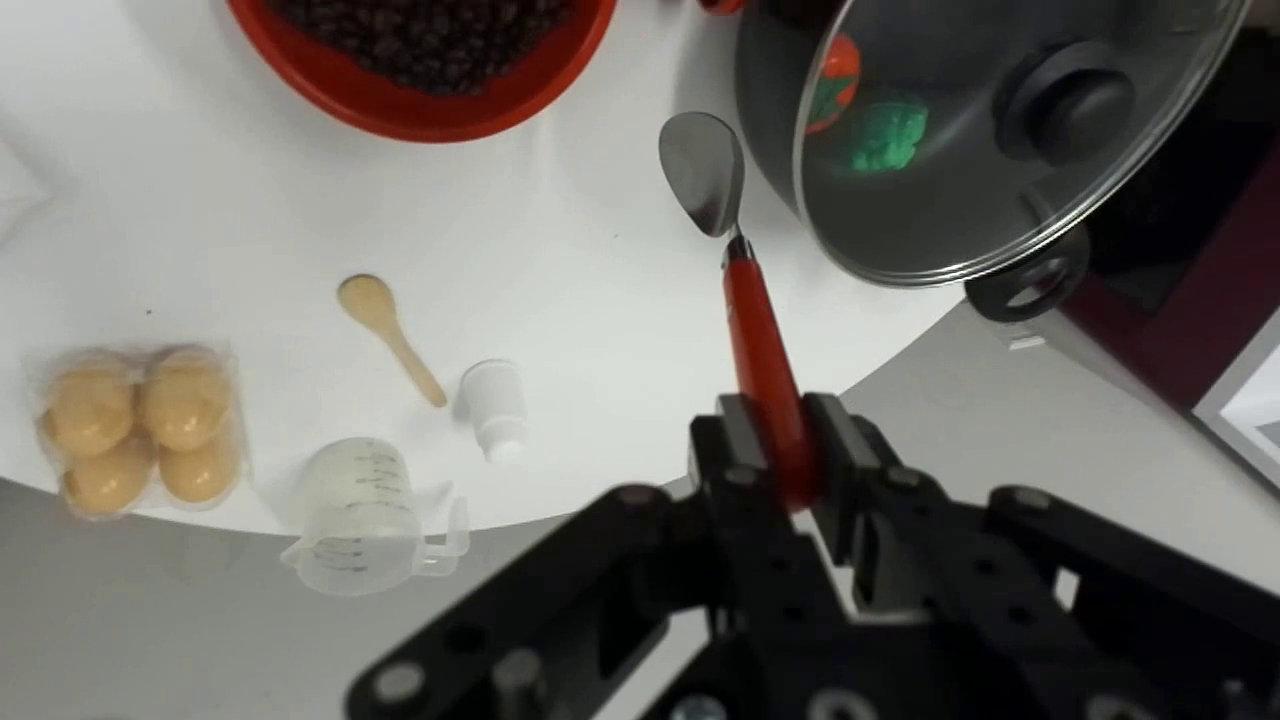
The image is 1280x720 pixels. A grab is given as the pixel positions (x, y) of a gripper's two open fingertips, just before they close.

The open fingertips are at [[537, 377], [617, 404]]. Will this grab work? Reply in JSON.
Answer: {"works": false, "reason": "misses"}

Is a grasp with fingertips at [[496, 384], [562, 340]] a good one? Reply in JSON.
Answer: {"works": false, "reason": "misses"}

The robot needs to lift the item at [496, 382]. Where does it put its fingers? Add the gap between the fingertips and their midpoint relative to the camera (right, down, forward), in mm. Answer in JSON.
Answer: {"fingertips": [[458, 424], [538, 404]], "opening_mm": 57, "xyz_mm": [-99, 38, 515]}

